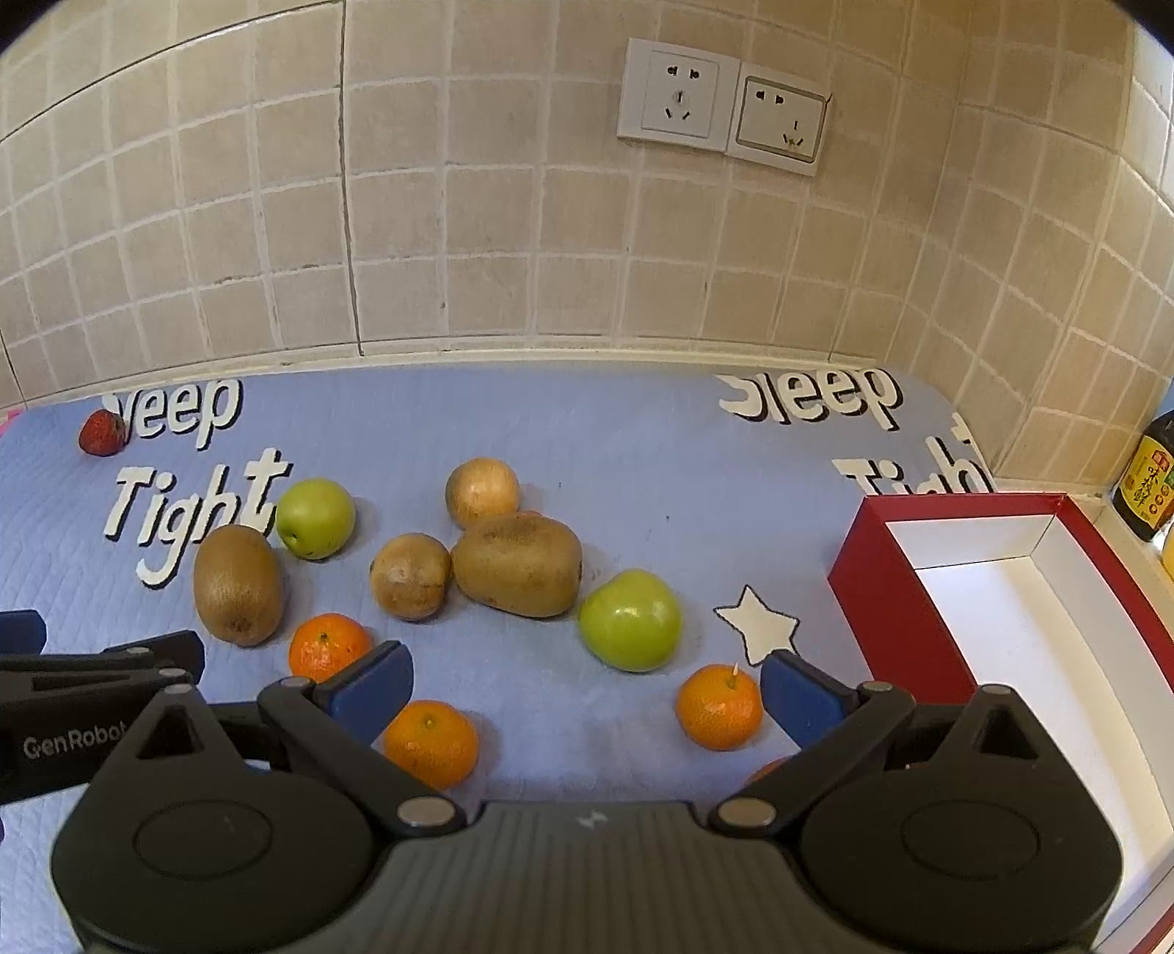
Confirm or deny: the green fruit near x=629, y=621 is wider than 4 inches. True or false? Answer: false
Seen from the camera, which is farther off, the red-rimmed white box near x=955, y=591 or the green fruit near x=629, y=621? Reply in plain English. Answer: Of the red-rimmed white box near x=955, y=591 and the green fruit near x=629, y=621, the one with the larger depth is the red-rimmed white box.
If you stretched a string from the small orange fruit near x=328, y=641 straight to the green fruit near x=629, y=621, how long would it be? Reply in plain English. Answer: The distance from the small orange fruit near x=328, y=641 to the green fruit near x=629, y=621 is 5.5 inches.
